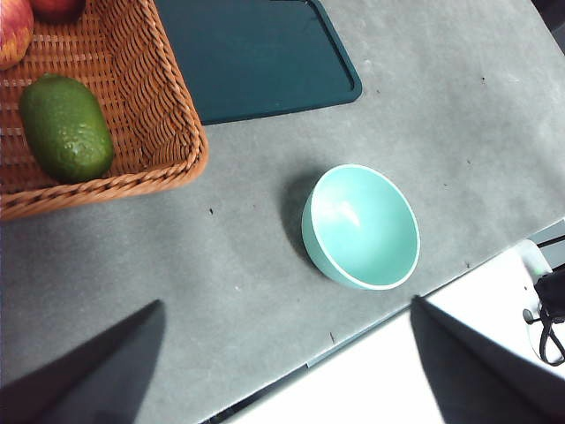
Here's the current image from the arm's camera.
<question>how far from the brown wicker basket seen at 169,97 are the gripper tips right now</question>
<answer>0.249 m</answer>
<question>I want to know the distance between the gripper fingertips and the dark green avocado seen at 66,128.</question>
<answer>0.221 m</answer>
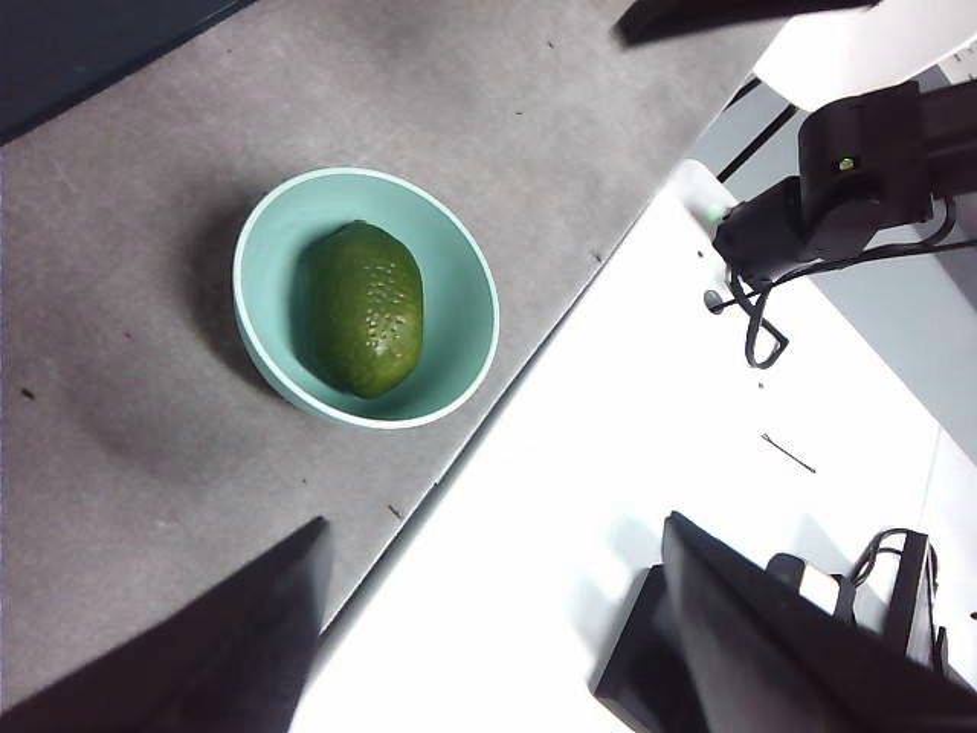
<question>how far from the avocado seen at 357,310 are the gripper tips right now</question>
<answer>0.192 m</answer>
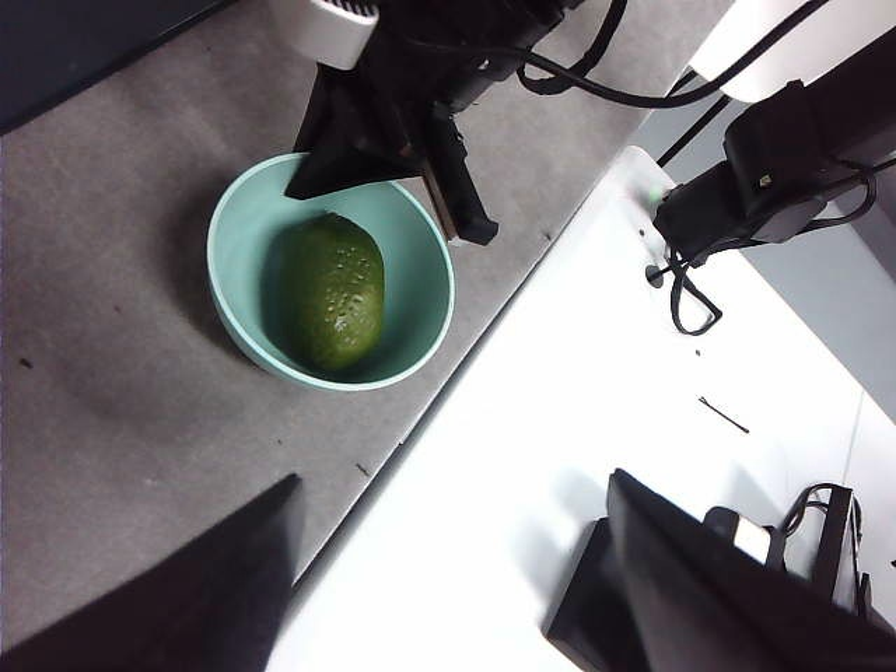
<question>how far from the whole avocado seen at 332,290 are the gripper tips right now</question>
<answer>0.189 m</answer>
